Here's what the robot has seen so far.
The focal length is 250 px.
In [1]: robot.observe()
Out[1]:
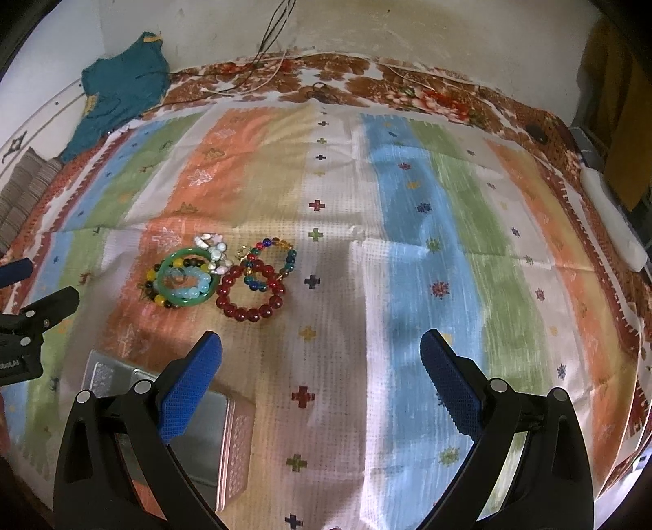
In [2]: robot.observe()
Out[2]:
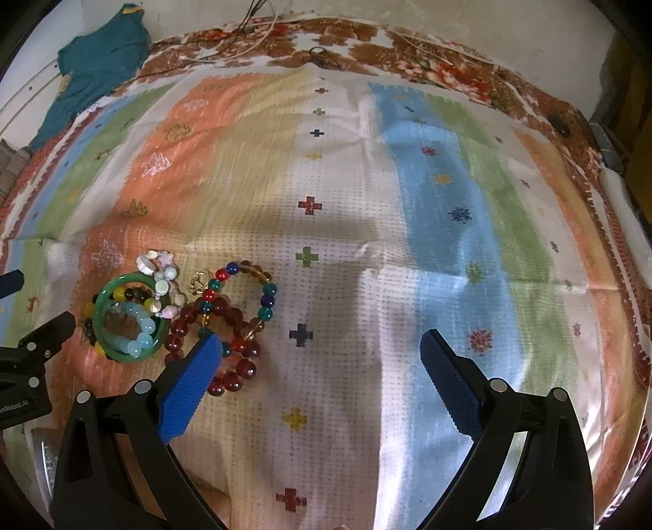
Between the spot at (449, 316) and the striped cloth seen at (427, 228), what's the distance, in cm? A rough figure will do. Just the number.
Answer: 8
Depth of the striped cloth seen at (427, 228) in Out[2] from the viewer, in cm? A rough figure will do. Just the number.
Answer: 21
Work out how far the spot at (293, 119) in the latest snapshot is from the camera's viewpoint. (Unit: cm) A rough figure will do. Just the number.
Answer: 27
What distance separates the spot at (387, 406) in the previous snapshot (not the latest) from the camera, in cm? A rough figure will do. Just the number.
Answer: 19
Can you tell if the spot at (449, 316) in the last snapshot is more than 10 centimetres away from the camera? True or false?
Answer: True
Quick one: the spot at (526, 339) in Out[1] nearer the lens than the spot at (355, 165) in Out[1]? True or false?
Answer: True
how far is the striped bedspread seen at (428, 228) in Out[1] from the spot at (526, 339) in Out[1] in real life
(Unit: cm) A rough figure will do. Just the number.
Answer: 19
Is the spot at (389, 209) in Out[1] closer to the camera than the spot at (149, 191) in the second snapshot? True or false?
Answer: False
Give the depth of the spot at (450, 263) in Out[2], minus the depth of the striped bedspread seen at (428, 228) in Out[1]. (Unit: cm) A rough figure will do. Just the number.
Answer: -10
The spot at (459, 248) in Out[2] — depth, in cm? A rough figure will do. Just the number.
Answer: 20
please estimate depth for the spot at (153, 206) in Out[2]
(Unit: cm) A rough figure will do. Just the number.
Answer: 20
